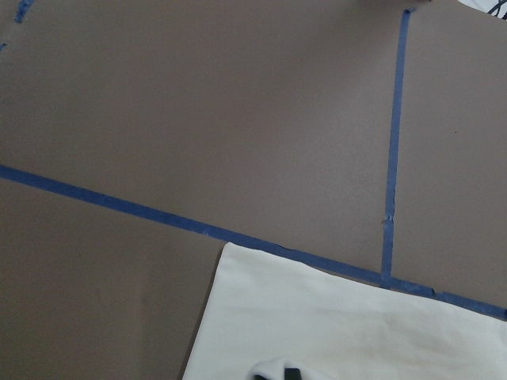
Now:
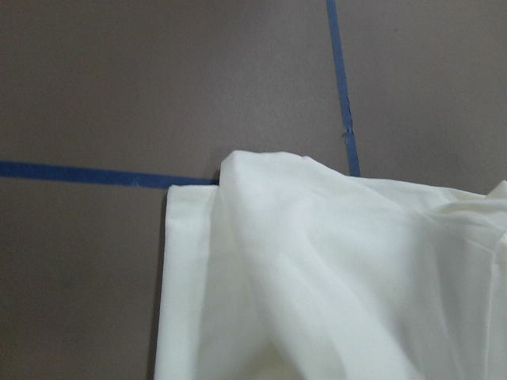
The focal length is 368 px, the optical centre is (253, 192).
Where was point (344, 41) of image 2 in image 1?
[402, 140]
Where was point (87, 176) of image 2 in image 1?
[174, 220]
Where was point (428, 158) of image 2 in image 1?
[464, 256]
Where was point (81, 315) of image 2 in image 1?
[148, 320]
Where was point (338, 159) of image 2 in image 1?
[374, 241]
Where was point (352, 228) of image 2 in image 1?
[372, 304]
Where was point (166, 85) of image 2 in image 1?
[244, 161]
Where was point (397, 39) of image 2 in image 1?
[455, 143]
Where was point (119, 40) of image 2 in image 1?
[217, 123]
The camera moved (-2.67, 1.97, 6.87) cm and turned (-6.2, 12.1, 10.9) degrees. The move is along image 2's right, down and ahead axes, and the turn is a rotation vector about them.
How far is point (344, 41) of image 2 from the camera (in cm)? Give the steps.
Same point in image 1: (402, 140)
Lens distortion: small
With the camera's turn undone = (402, 140) rotated by (6.2, -12.1, -10.9) degrees = (305, 83)
Shift in y = 83 - 41 = 42 px
Pixels from centre = 83 - 192 = -109 px
Depth = (focal length * move down - pixels from centre * move ahead) / shift = (368 * 1.97 - (-109) * 6.87) / 42 = (724.96 - (-748.83)) / 42 = 1473.79 / 42 = 35.1 cm
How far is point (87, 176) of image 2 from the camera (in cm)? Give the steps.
Same point in image 1: (174, 220)
Lens distortion: small
With the camera's turn undone = (174, 220) rotated by (6.2, -12.1, -10.9) degrees = (92, 204)
Shift in y = 204 - 176 = 28 px
Pixels from centre = 204 - 192 = 12 px
Depth = (focal length * move down - pixels from centre * move ahead) / shift = (368 * 1.97 - 12 * 6.87) / 28 = (724.96 - 82.44) / 28 = 642.52 / 28 = 22.9 cm
